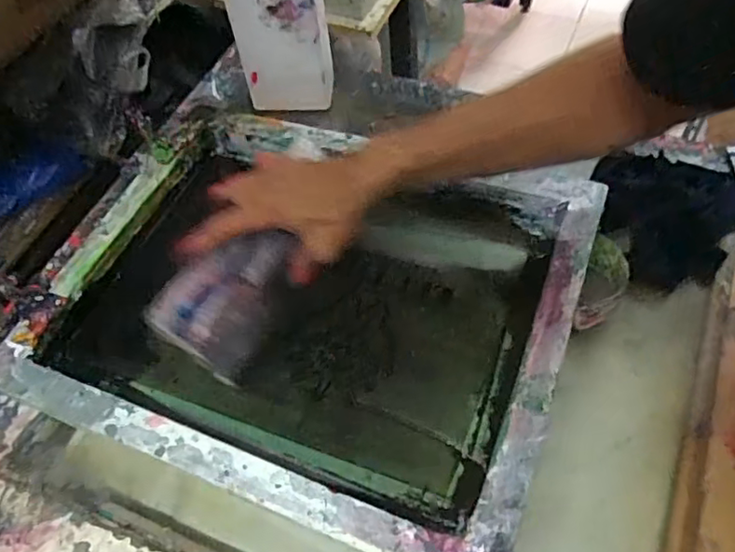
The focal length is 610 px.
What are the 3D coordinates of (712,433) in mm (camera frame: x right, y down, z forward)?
(283, 128, 498)

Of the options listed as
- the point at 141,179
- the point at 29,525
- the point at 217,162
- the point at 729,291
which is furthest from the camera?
the point at 217,162

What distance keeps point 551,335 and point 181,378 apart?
31.2 cm

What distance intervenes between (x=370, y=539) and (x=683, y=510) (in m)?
0.254

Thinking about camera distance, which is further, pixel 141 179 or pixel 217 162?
pixel 217 162

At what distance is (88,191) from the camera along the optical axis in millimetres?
896

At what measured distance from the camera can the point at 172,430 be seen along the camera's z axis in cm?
46.6

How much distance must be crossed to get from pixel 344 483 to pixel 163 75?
697 mm

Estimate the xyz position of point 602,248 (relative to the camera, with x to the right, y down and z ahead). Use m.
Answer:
(0.217, -0.026, 0.559)

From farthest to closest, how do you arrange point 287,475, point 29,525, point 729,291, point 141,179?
point 141,179, point 729,291, point 29,525, point 287,475

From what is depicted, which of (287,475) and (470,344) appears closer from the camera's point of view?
(287,475)

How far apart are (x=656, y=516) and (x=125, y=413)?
1.430 feet

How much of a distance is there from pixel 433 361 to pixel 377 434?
76mm

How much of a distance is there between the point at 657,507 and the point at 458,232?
0.944 ft

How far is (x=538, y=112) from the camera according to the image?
448mm

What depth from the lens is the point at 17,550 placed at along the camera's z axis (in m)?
0.484

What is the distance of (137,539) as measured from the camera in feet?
1.590

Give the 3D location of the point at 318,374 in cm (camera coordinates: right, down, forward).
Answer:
(-4.1, 8.2, 51.6)

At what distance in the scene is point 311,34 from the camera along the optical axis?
2.089 feet

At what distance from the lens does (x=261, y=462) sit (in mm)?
442

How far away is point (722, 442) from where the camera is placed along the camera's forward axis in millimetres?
492

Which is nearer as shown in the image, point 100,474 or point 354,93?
point 100,474

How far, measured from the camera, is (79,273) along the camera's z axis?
56.0 cm
